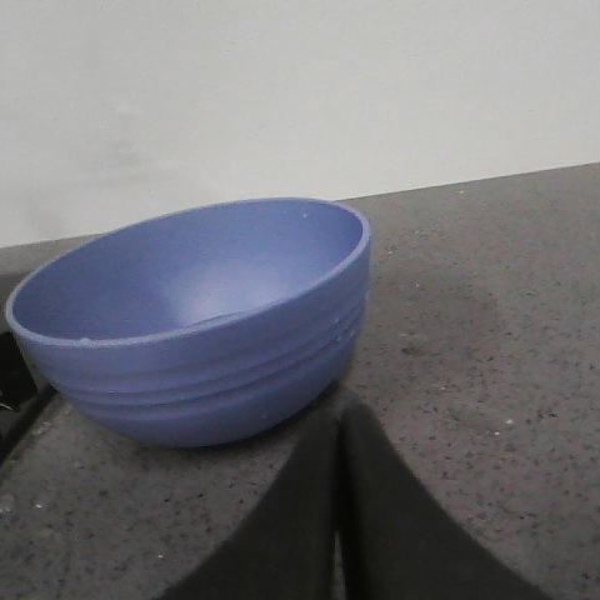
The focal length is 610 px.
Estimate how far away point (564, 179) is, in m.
0.515
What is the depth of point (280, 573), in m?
0.065
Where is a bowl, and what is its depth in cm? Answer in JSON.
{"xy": [143, 344], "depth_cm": 18.9}
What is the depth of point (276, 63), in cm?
53.2
